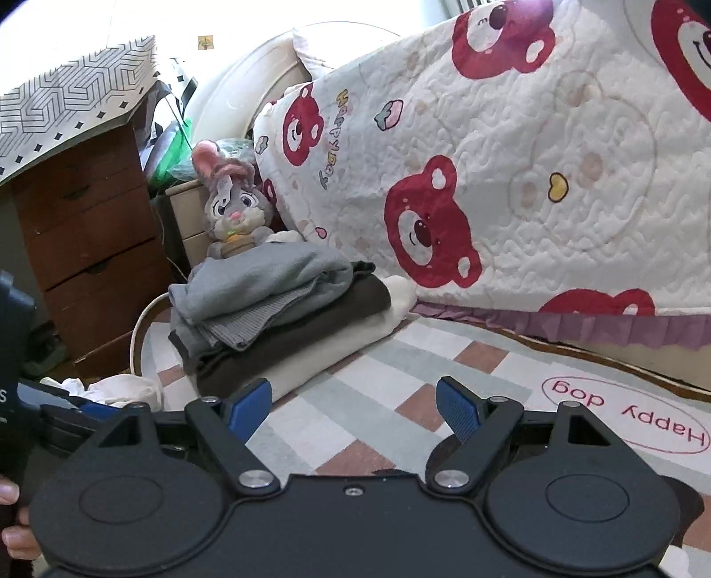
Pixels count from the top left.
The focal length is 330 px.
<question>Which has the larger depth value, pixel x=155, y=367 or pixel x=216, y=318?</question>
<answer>Pixel x=155, y=367, it's more distant.</answer>
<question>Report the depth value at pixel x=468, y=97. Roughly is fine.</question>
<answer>416 mm or so.</answer>
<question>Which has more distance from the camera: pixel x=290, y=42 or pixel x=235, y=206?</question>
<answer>Pixel x=290, y=42 is farther.</answer>
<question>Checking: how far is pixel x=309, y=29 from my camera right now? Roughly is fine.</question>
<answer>Maybe 1070 mm.</answer>
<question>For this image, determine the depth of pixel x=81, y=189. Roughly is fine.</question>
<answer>Roughly 499 mm from the viewpoint.</answer>
